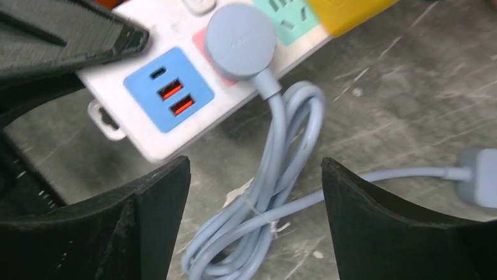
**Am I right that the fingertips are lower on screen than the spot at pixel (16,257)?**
no

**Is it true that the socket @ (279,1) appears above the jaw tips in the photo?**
yes

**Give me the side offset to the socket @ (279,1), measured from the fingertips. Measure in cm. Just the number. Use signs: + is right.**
1.4

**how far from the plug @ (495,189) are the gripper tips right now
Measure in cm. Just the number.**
18.9

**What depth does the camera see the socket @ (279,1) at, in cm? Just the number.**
15.5

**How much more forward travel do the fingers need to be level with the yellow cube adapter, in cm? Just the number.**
5.3

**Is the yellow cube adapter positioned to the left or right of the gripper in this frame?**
right

